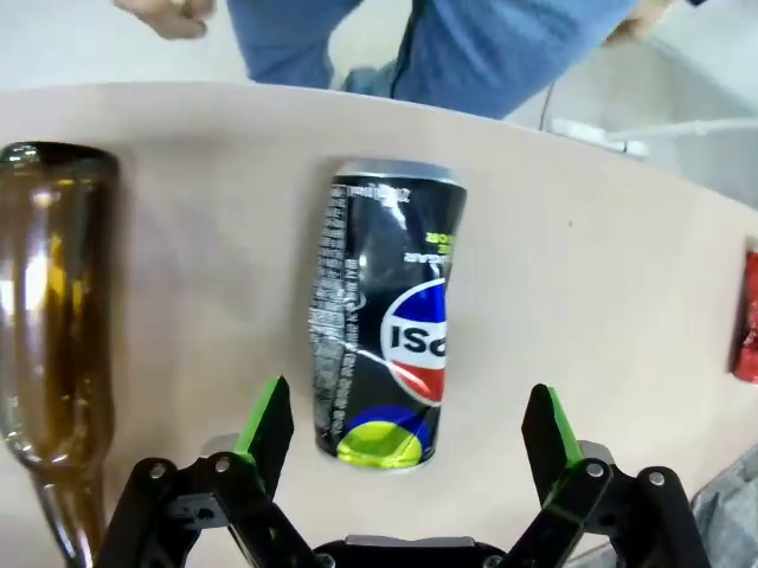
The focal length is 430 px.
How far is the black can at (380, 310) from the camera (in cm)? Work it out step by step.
Physical span: about 11.1 cm
Endpoints: (363, 465), (398, 161)
Span in the image = sqrt((398 - 363)^2 + (465 - 161)^2) = 306 px
Depth = focal length * physical span / span in the image = 430 * 11.1 / 306 = 15.6 cm
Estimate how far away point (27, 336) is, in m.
0.109
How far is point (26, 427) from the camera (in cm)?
11.3
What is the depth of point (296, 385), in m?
0.189
